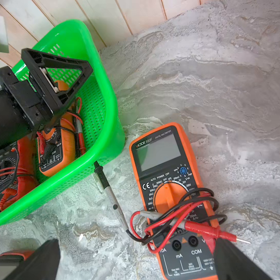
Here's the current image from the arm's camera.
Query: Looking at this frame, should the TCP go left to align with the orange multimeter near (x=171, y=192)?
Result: nope
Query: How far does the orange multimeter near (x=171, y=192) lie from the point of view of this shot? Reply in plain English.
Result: Roughly 8.0 inches from the viewpoint.
